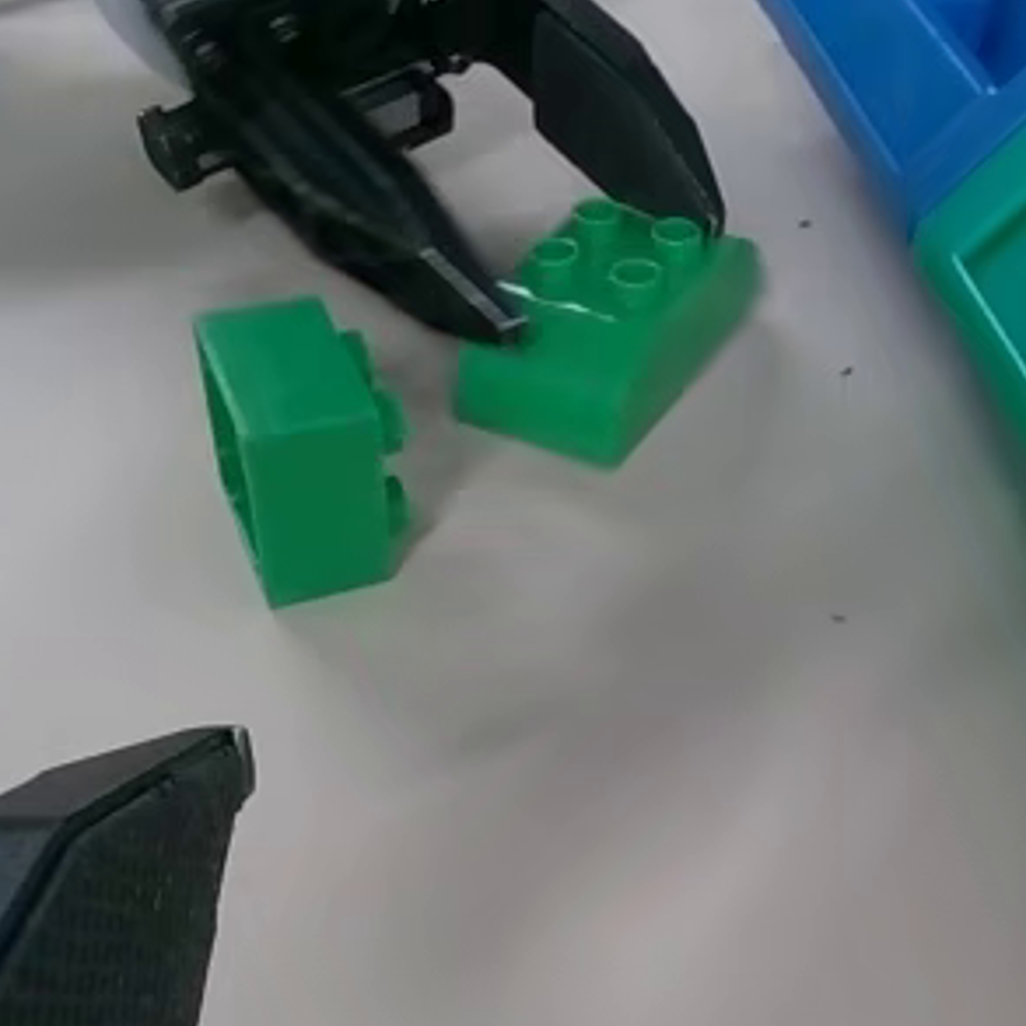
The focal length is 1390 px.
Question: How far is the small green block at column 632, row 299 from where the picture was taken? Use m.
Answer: It's about 0.242 meters away.

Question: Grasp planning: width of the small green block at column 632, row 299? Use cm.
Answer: My estimate is 3.6 centimeters.

